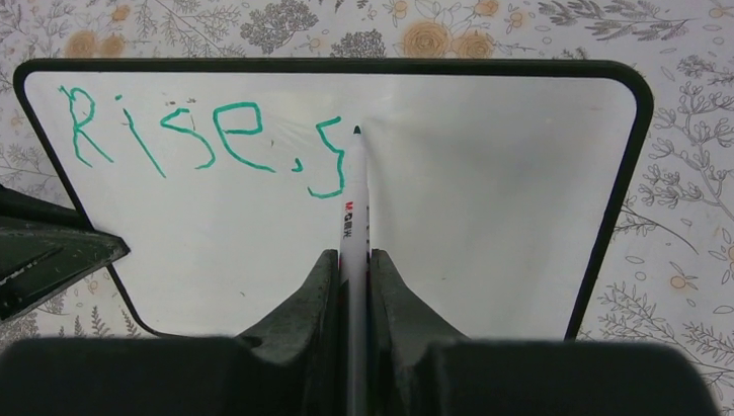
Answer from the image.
Please report the distance between the lens and the spot at pixel (726, 273).
A. 28.9 centimeters
B. 11.5 centimeters
C. 18.2 centimeters
D. 7.2 centimeters
Answer:
A.
Quick one: depth of the spot at pixel (657, 27)?
A. 33.1 centimeters
B. 46.6 centimeters
Answer:
A.
which one closer to camera, the spot at pixel (591, 214) or the spot at pixel (97, 251)?
A. the spot at pixel (591, 214)
B. the spot at pixel (97, 251)
Answer:
A.
Estimate the distance from the camera to the spot at pixel (676, 311).
A. 29.0 centimeters
B. 6.7 centimeters
C. 13.9 centimeters
D. 3.2 centimeters
Answer:
A.
Compute the depth of the spot at pixel (536, 252) in camera coordinates.
A. 13.7 centimeters
B. 22.1 centimeters
C. 8.4 centimeters
D. 5.2 centimeters
Answer:
B.
Find the real distance, not the image one, between the spot at pixel (676, 311) and the spot at pixel (591, 214).
A. 2.2 centimeters
B. 14.9 centimeters
C. 7.8 centimeters
D. 4.1 centimeters
Answer:
B.
Please report the distance between the lens and the spot at pixel (20, 44).
A. 22.5 centimeters
B. 46.6 centimeters
C. 32.4 centimeters
Answer:
B.
